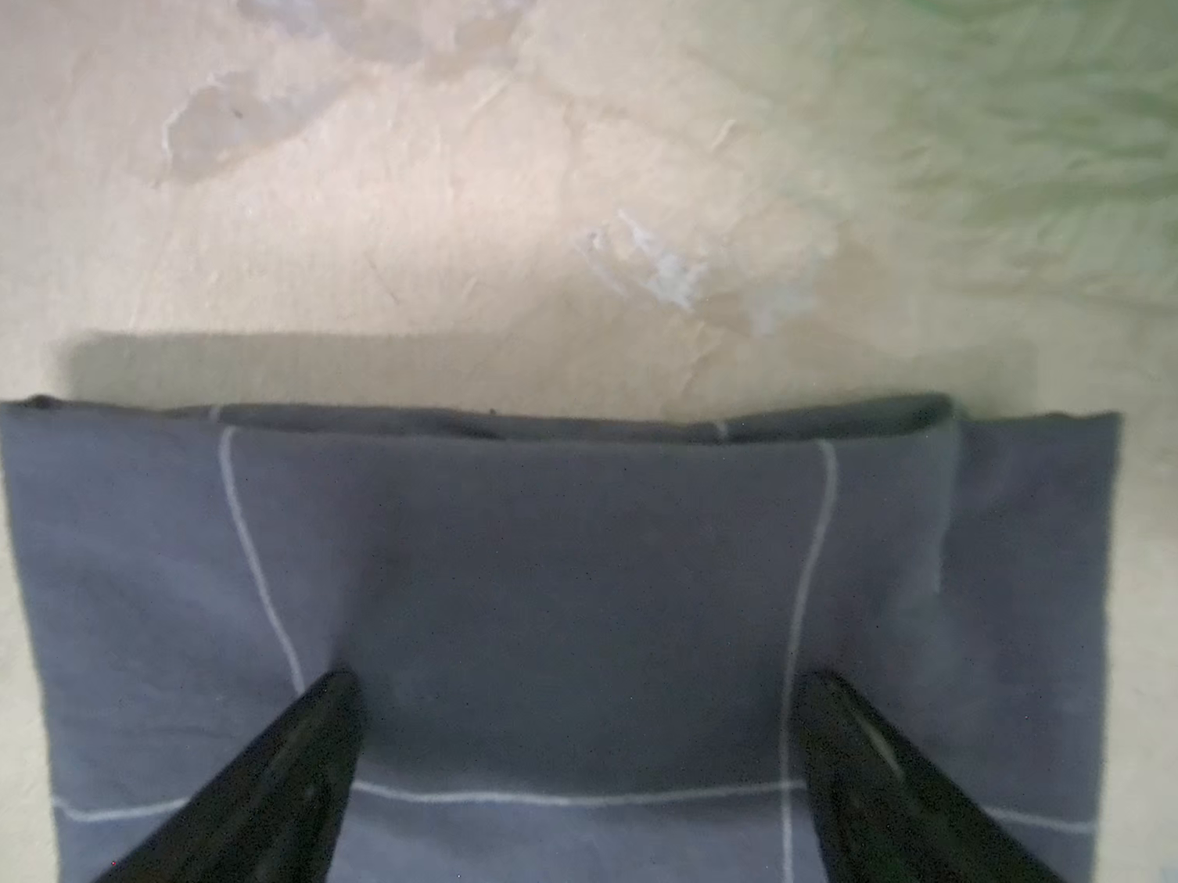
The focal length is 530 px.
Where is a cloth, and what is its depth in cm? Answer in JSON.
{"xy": [579, 591], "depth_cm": 9.7}
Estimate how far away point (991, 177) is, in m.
0.095
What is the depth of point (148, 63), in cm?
9.5
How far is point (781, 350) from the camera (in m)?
0.099
